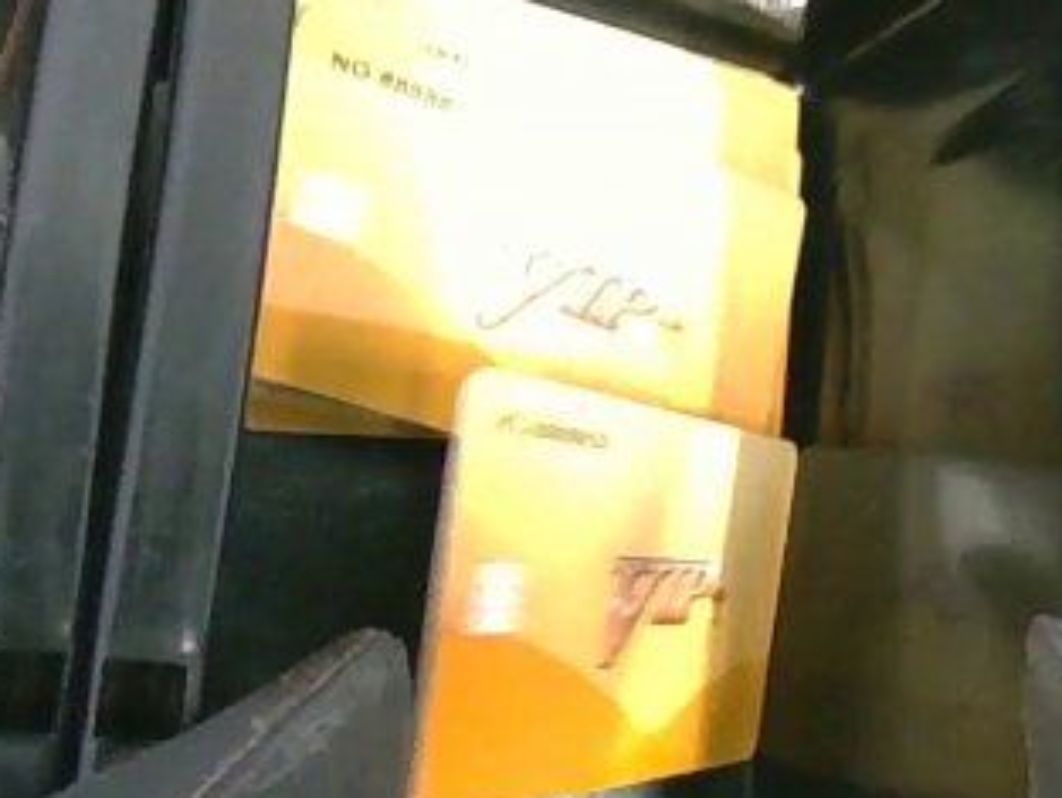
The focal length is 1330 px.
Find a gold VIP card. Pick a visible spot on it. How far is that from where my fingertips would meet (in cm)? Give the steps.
Where the fingertips would meet: at (711, 662), depth ≈ 14.9 cm
Gold VIP card: at (612, 531), depth ≈ 19.9 cm
Forward = object depth - fingertip depth = 19.9 - 14.9 = 5.0 cm
Right of the fingertips ≈ -1.4 cm
Down from the fingertips ≈ -1.3 cm
Straight-line distance = √(forward² + right² + down²) = √(5.0² + (-1.4)² + (-1.3)²) = 5.4 cm
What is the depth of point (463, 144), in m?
0.196
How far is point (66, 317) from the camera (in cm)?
11.4
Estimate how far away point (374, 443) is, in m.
0.196
